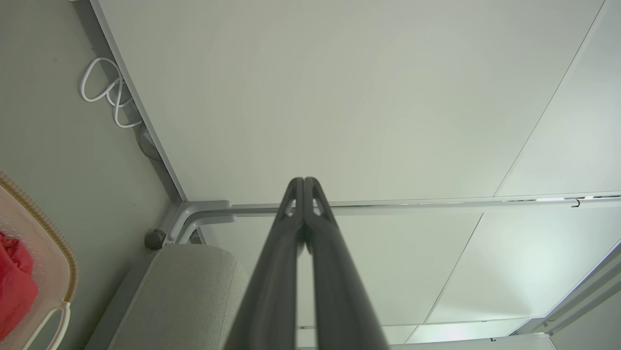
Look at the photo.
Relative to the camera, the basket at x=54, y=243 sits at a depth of 0.351 m.
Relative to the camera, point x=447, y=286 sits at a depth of 1.286 m.
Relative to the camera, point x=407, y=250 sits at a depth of 1.091 m.
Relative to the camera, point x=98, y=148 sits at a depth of 0.608 m.
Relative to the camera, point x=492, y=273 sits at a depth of 1.219 m.
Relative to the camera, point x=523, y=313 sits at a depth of 1.528 m.
